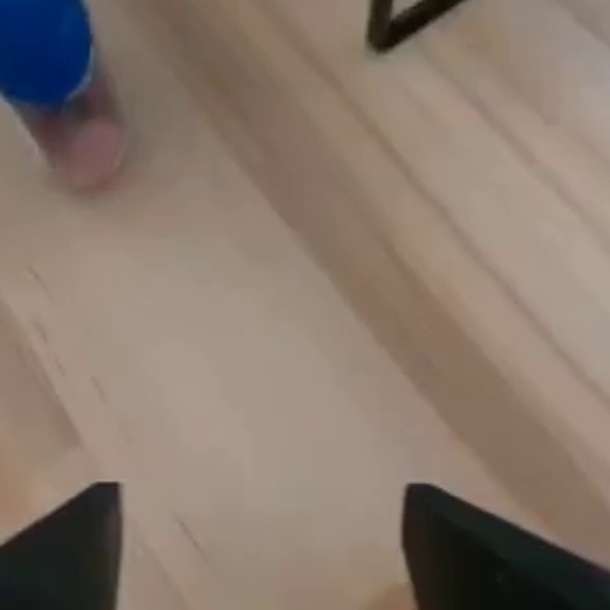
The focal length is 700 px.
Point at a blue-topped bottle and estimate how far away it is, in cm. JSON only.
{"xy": [26, 39], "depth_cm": 19.7}
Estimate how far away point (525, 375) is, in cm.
25.1
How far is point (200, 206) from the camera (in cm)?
27.4
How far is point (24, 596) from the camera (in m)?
0.07
